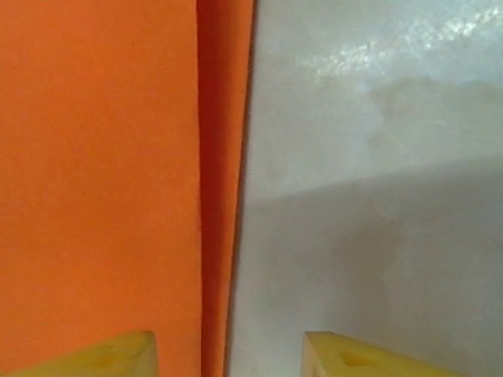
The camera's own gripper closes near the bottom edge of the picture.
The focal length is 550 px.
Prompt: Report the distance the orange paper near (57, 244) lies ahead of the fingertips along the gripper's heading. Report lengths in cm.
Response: 3.3 cm

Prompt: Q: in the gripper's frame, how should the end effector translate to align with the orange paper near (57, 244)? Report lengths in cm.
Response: 3.9 cm to the left / 0.0 cm up

